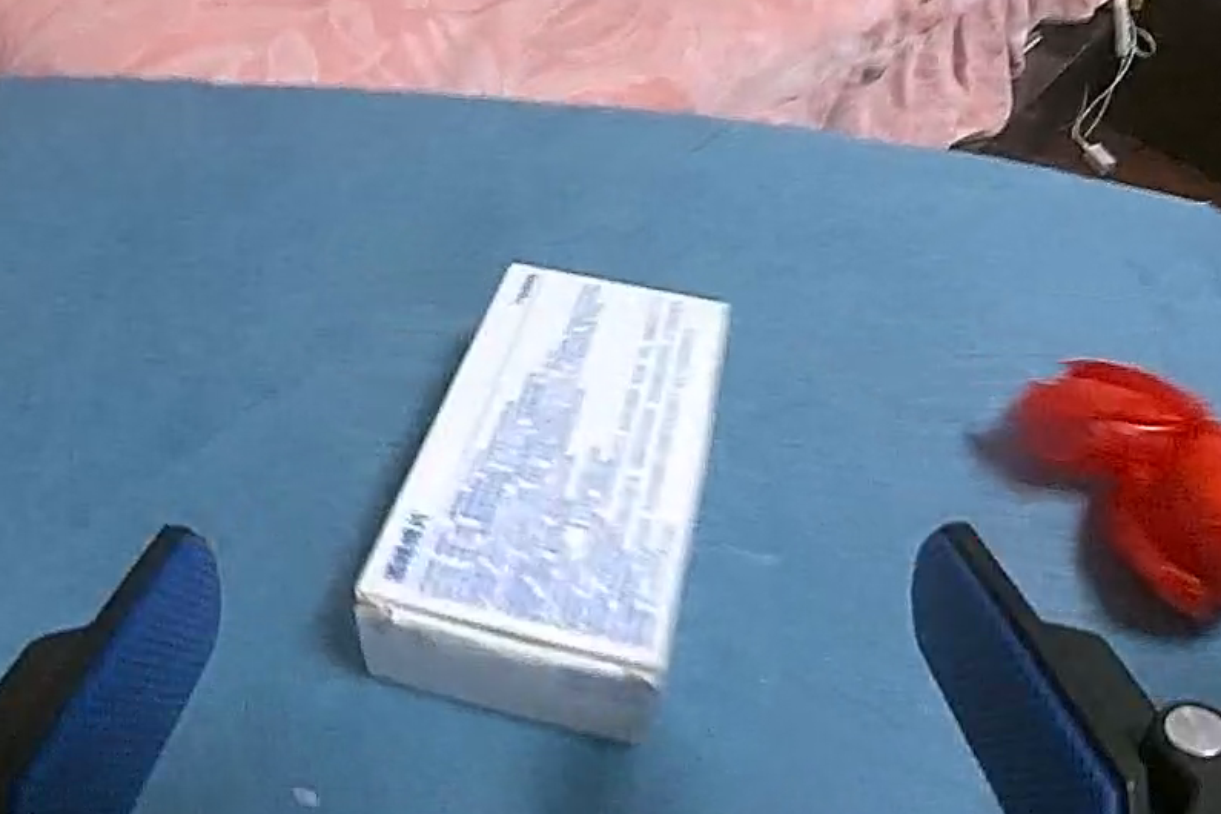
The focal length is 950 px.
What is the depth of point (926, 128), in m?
0.851
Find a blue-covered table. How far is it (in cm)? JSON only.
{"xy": [194, 283], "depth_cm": 26.8}
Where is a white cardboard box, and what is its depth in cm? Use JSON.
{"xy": [555, 498], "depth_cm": 17.7}
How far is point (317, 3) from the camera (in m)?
0.551
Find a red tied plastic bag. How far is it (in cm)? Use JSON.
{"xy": [1169, 498], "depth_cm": 18.9}
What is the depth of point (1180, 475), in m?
0.190
